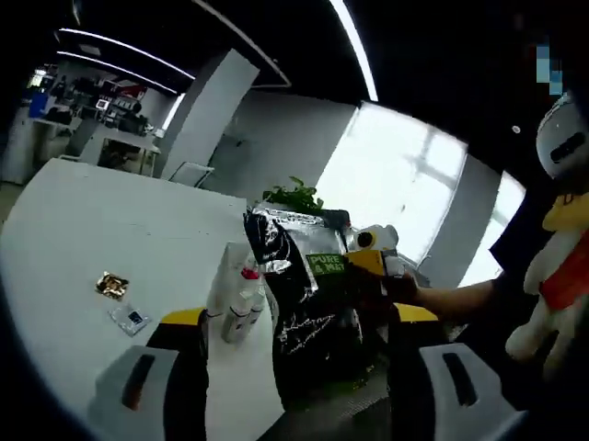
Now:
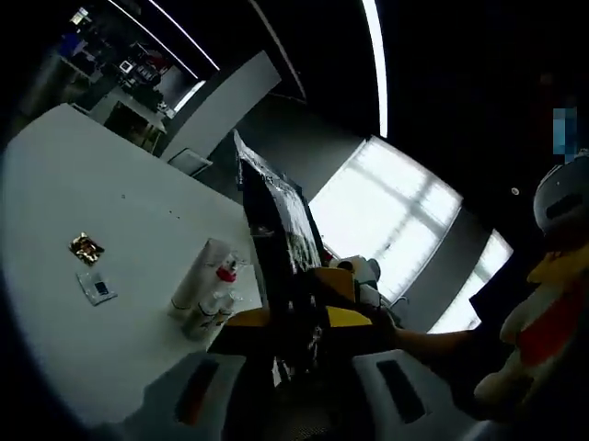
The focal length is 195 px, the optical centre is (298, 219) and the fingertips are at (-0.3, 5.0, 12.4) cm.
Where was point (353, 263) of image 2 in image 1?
[372, 233]
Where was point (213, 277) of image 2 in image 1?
[239, 279]
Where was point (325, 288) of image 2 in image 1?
[359, 271]
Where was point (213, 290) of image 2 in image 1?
[241, 292]
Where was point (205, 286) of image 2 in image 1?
[233, 289]
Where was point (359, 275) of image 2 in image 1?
[380, 244]
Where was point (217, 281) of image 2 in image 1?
[243, 282]
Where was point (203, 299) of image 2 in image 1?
[234, 301]
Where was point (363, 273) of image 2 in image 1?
[383, 242]
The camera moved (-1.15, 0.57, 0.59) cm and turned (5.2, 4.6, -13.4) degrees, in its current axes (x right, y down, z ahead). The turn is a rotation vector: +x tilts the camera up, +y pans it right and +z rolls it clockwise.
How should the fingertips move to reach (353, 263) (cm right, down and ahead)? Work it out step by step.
Same point in image 1: (372, 233)
Lens distortion: small
Corrected for the turn = (372, 233) rotated by (-5.2, -4.6, 13.4) degrees = (348, 265)
Disparity in x = 348 − 353 = -5 px, too small to triangulate
Depth ≈ 25.9 cm
Right of the camera ≈ 7.7 cm
Down from the camera ≈ 6.0 cm
Offset = (right, down, depth) − fingertips = (7.7, 6.0, 25.9) − (-0.3, 5.0, 12.4) = (8.0, 1.0, 13.5) cm
Is that point where the fingertips would close? no
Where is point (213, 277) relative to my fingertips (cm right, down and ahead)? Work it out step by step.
Same point in image 1: (239, 279)
Lens distortion: small
Corrected for the turn = (239, 279) rotated by (-5.2, -4.6, 13.4) degrees = (204, 283)
Disparity in x = 204 − 213 = -9 px, too small to triangulate
Depth ≈ 30.4 cm
Right of the camera ≈ -14.7 cm
Down from the camera ≈ 10.1 cm
Offset = (right, down, depth) − fingertips = (-14.7, 10.1, 30.4) − (-0.3, 5.0, 12.4) = (-14.4, 5.1, 18.0) cm
Is that point where the fingertips would close? no
